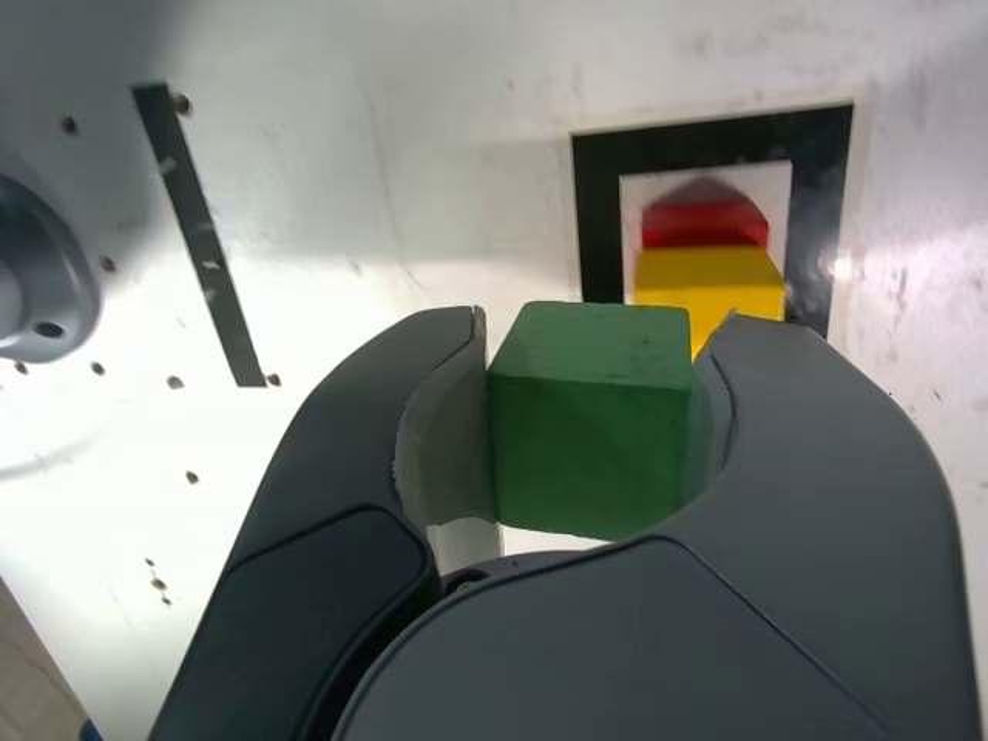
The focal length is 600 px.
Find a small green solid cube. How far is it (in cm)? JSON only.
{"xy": [588, 378], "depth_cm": 10.6}
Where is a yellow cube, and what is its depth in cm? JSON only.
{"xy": [715, 281], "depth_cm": 16.9}
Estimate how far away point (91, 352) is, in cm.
34.0
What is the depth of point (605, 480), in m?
0.112
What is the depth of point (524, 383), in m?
0.109
